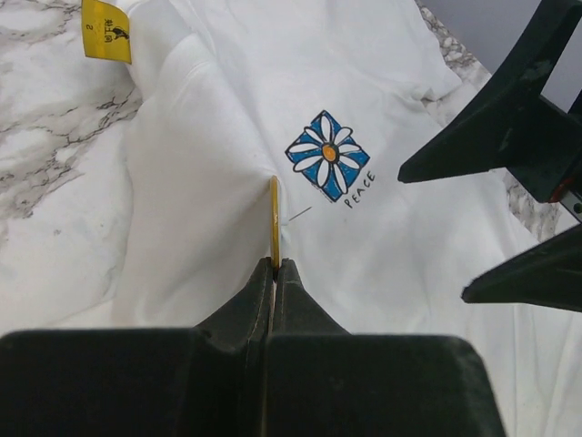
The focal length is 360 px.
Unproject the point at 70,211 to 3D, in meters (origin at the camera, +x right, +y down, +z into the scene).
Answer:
(-0.158, -0.008, 0.251)

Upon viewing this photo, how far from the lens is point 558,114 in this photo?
0.20 m

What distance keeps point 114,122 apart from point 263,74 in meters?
0.15

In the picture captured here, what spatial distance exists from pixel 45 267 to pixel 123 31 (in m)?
0.17

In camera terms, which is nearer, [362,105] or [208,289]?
[208,289]

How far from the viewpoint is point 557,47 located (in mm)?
185

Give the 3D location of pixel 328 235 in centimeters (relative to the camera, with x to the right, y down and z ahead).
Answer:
(3.2, 1.1, 32.5)

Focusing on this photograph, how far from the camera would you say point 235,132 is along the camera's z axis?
16.7cm

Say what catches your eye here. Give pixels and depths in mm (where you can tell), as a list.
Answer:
- brooch [274,218]
- yellow collar tag [106,29]: 233 mm

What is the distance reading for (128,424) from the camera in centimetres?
2.8

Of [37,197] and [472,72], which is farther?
[472,72]

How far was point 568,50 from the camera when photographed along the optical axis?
48.8 cm

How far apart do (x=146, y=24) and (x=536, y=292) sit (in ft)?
0.88

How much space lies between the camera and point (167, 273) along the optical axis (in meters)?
0.20

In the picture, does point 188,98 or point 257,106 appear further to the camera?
point 257,106

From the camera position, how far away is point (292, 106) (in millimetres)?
352

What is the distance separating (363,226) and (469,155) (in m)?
0.14

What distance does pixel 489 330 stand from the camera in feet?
1.19
